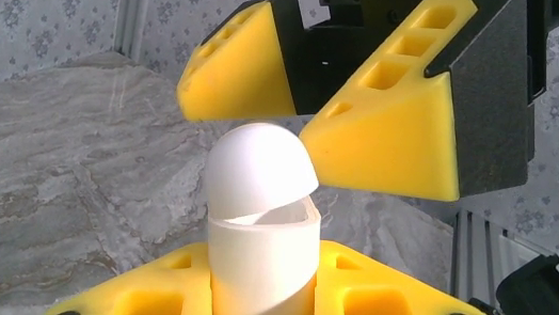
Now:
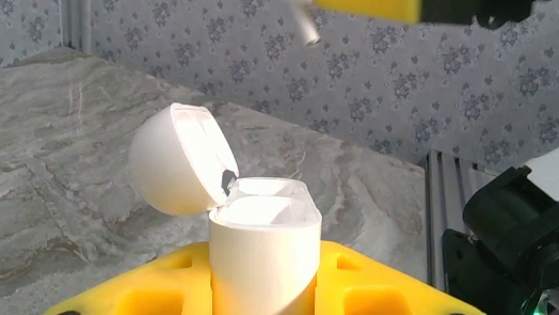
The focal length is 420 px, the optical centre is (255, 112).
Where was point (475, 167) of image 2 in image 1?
[505, 233]
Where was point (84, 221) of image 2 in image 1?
[123, 238]
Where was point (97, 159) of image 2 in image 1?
[139, 175]
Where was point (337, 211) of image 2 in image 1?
hidden
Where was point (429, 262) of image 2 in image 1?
out of view
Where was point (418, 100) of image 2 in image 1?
hidden
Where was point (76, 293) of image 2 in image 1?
hidden
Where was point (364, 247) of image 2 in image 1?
hidden
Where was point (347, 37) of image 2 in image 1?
hidden
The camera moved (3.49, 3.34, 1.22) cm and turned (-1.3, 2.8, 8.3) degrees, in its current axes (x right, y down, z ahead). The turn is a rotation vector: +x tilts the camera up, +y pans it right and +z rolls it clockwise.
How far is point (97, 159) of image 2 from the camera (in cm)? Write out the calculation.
In image 1: (139, 175)
Lens distortion: small
Without the rotation = (139, 175) rotated by (1.3, -2.8, -8.3) degrees = (127, 184)
Shift in x = 127 − 97 = 30 px
Pixels from centre = 127 − 255 = -128 px
Depth = (focal length × move right − pixels from centre × move ahead) ÷ shift = (420 × 3.49 − (-128) × 1.22) ÷ 30 = (1465.8 − (-156.16)) ÷ 30 = 1621.96 ÷ 30 = 54.1 cm
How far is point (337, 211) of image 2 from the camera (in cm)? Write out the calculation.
In image 1: hidden, so can't triangulate
Depth ≈ 53.4 cm
